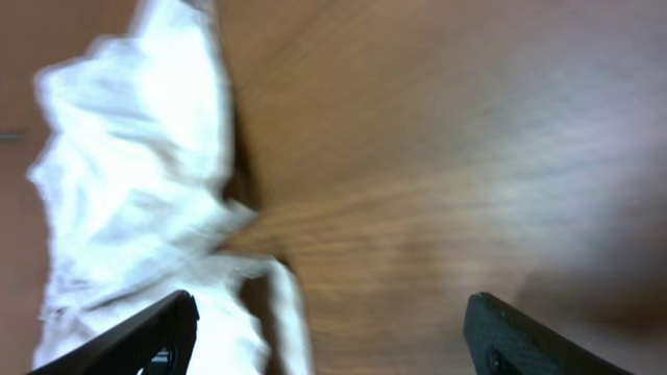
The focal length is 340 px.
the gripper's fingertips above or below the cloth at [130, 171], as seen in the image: Below
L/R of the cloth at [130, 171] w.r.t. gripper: Left
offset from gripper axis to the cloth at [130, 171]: Left 7.2 in and down 1.7 in
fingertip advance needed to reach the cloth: 8.2 in
